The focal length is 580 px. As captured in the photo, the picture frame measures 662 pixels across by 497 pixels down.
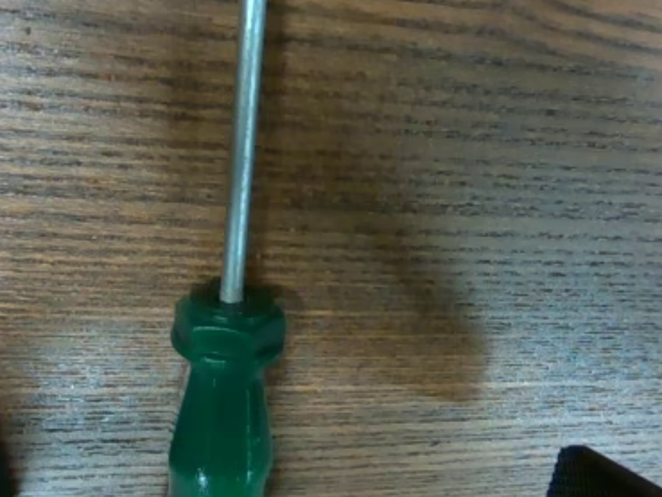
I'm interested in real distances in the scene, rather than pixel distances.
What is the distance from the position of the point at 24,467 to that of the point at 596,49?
0.363ft

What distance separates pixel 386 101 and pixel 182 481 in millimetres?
62

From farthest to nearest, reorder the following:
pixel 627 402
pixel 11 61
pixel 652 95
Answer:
pixel 627 402 → pixel 652 95 → pixel 11 61

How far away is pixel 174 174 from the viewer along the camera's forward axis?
0.262ft

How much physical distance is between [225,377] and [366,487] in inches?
1.82

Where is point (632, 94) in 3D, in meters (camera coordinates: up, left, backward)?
(0.023, -0.044, -0.091)

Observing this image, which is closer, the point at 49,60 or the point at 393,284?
the point at 49,60

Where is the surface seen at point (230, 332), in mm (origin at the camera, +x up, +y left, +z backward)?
(-11, 13, -77)

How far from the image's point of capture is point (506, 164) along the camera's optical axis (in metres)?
0.09

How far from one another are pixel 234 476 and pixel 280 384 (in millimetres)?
18

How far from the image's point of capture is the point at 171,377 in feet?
0.30

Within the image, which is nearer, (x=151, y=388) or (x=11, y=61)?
(x=11, y=61)

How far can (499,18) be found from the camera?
0.08m

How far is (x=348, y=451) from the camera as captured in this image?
0.346ft

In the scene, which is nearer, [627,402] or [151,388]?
[151,388]

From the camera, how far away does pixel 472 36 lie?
82 millimetres

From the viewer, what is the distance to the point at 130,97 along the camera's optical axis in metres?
0.07

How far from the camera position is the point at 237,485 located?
83 millimetres

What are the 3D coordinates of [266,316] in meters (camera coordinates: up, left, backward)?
(-0.009, 0.009, -0.080)

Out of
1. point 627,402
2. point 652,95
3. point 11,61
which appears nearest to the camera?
point 11,61

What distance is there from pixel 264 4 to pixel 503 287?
58 millimetres

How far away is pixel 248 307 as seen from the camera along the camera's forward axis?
80mm

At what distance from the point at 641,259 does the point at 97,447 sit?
3.83 inches
